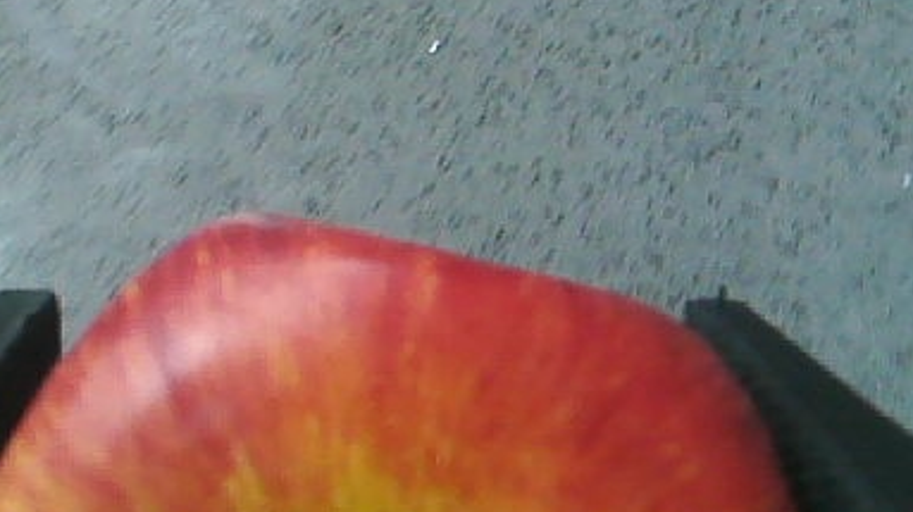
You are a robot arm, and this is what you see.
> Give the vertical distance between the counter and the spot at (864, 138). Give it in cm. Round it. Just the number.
0
